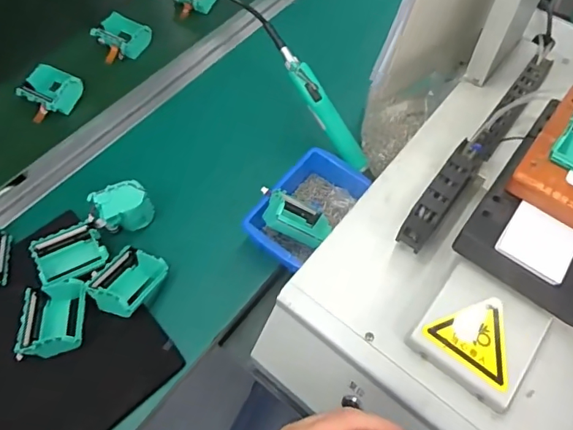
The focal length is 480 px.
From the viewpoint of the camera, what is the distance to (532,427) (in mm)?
404

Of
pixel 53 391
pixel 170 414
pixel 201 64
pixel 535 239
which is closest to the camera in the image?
pixel 535 239

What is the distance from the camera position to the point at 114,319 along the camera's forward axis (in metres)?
0.54

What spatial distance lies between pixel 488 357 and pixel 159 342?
0.34 meters

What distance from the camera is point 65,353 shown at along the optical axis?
20.60 inches

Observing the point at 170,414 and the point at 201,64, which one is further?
the point at 201,64

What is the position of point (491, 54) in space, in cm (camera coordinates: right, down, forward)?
(24.0, -18.8, 54.2)

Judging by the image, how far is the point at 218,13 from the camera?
32.52 inches

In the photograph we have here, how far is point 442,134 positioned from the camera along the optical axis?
540mm

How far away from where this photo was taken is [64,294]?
558 mm

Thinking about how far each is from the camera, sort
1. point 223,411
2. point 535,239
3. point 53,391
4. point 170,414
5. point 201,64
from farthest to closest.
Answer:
point 201,64 > point 223,411 > point 170,414 > point 53,391 > point 535,239

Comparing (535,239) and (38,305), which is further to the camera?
(38,305)

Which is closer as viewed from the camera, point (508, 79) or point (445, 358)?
point (445, 358)

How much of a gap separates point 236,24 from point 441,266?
0.54 meters

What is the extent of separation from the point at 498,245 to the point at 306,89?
326mm

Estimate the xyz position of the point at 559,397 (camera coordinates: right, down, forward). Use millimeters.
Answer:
(232, 153, 414)

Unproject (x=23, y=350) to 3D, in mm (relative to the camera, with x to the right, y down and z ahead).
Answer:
(-263, 134, 511)

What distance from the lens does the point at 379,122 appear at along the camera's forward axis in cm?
63.6

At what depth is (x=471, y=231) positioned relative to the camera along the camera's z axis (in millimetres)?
418

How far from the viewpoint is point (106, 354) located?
1.715 feet

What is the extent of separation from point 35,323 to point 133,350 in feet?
0.35

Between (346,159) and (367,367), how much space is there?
28.7 centimetres

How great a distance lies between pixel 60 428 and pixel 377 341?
1.043ft
